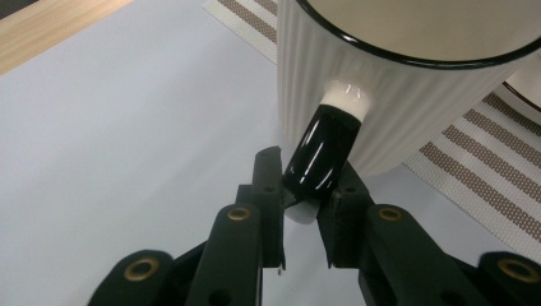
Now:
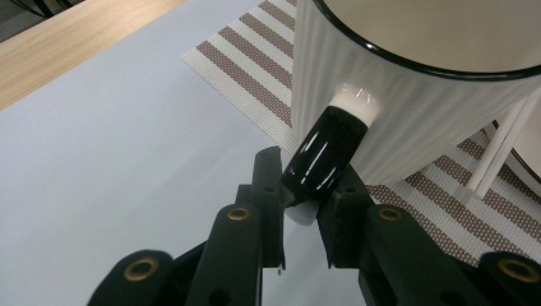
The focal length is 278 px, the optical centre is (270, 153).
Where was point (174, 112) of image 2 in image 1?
[196, 50]
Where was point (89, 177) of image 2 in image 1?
[126, 100]
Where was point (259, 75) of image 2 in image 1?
[270, 20]
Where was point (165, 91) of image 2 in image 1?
[187, 33]
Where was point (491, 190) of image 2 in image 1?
[474, 110]
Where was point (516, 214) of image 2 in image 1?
[493, 128]
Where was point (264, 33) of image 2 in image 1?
out of view
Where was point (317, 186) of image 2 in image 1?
on the gripper
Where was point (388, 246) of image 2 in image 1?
on the gripper
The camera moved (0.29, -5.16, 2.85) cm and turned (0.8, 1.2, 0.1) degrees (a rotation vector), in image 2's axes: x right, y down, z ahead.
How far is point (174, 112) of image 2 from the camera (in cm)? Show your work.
Match in image 1: (196, 50)
Lens distortion: small
With the camera's turn undone = (196, 50) rotated by (-0.8, -1.2, -0.1) degrees = (190, 54)
Disparity in y = 54 - 112 = -58 px
Pixels from centre = 54 - 153 = -99 px
Depth = (focal length * move down - pixels from centre * move ahead) / disparity = (278 * (-5.16) - (-99) * 2.85) / (-58) = (-1434.48 - (-282.15)) / (-58) = -1152.33 / (-58) = 19.9 cm
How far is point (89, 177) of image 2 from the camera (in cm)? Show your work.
Match in image 1: (126, 100)
Lens distortion: small
With the camera's turn undone = (126, 100) rotated by (-0.8, -1.2, -0.1) degrees = (119, 104)
Disparity in y = 104 - 177 = -73 px
Pixels from centre = 104 - 153 = -49 px
Depth = (focal length * move down - pixels from centre * move ahead) / disparity = (278 * (-5.16) - (-49) * 2.85) / (-73) = (-1434.48 - (-139.65)) / (-73) = -1294.83 / (-73) = 17.7 cm
